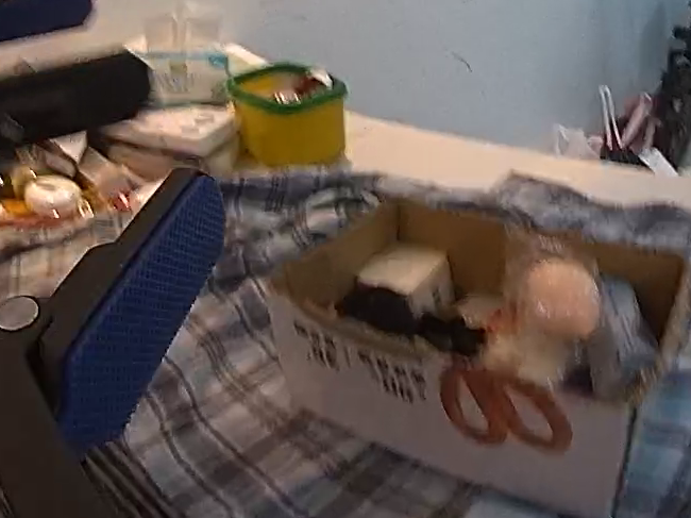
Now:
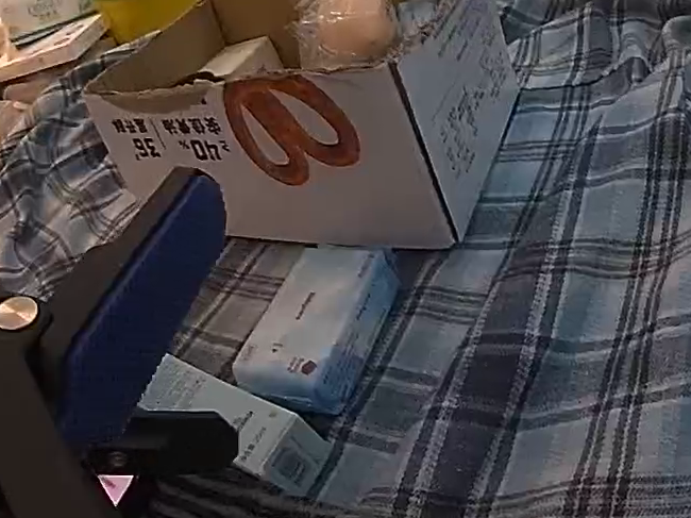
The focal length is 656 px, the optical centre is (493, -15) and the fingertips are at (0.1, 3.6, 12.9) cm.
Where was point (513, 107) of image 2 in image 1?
[664, 388]
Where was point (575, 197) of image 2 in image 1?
out of view
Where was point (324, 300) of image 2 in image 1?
out of view
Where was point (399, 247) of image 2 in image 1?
[563, 514]
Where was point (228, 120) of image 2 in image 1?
[439, 383]
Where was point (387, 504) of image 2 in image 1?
out of view
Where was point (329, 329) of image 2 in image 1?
out of view
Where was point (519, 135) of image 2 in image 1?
[665, 417]
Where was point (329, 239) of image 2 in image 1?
[495, 487]
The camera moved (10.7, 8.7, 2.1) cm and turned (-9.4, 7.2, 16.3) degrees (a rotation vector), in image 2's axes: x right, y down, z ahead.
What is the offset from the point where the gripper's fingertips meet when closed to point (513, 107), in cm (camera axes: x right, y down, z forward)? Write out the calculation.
In image 1: (664, 388)
Lens distortion: too large to triangulate
Estimated depth ≈ 36.7 cm
Right of the camera = (x - centre x) * depth / focal length = (513 - 493) * 36.7 / 656 = 1.1 cm
Down from the camera = (y - centre y) * depth / focal length = (107 - (-15)) * 36.7 / 656 = 6.8 cm
From the fingertips = (right, down, depth) - fingertips = (1.1, 6.8, 36.7) - (0.1, 3.6, 12.9) = (1.0, 3.2, 23.8) cm
Between the fingers? no
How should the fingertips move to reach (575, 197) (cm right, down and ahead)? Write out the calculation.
In image 1: out of view, so can't triangulate
Estimated depth ≈ 25.3 cm
Right of the camera ≈ 3.3 cm
Down from the camera ≈ 8.5 cm
From the fingertips = (right, down, depth) - fingertips = (3.3, 8.5, 25.3) - (0.1, 3.6, 12.9) = (3.2, 4.9, 12.4) cm
Between the fingers? no
